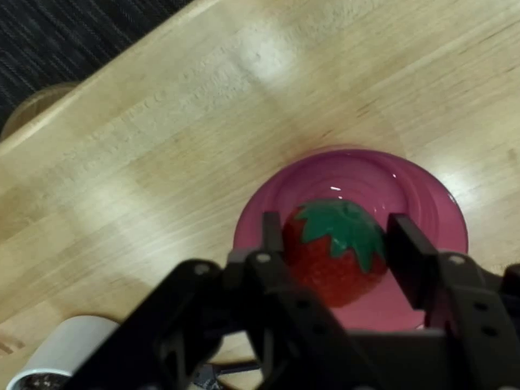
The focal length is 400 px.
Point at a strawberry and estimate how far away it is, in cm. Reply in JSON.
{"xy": [330, 268], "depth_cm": 14.8}
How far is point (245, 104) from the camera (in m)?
0.222
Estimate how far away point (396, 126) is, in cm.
22.1
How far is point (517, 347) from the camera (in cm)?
8.1
